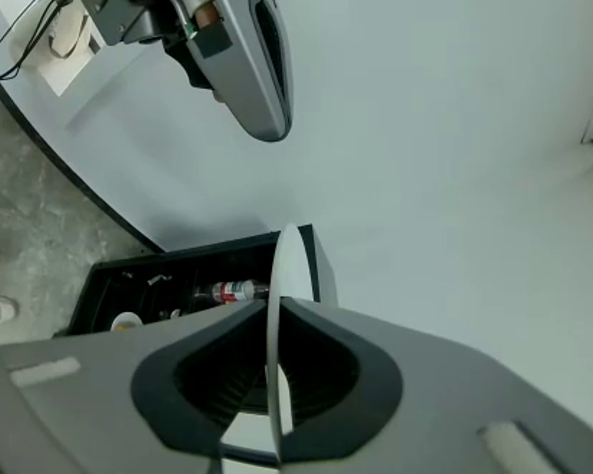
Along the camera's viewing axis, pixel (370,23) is 11 inches out.
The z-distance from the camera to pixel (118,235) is 34 inches.
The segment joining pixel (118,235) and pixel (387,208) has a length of 46 inches.
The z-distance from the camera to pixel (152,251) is 40 inches.
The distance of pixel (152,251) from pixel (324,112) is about 42 inches.
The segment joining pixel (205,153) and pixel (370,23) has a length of 20 inches.
